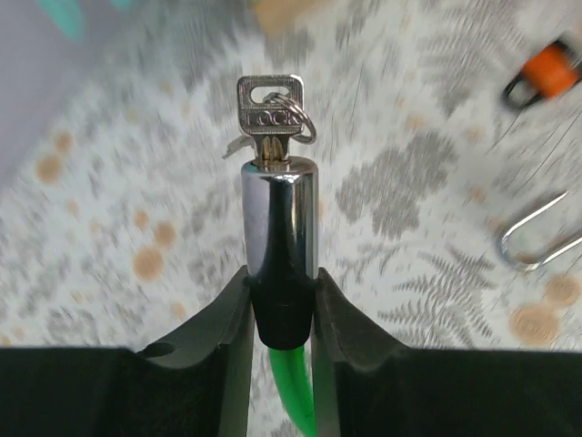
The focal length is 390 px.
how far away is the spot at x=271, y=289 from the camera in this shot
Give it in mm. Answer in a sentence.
The camera sees the spot at x=271, y=289 at a depth of 114mm.
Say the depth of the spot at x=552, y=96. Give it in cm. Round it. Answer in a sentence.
The range from the camera to the spot at x=552, y=96 is 37cm.
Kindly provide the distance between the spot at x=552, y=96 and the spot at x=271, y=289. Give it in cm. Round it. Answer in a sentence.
The distance from the spot at x=552, y=96 to the spot at x=271, y=289 is 38cm.
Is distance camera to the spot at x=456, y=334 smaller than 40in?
Yes.
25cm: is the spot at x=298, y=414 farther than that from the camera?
No.
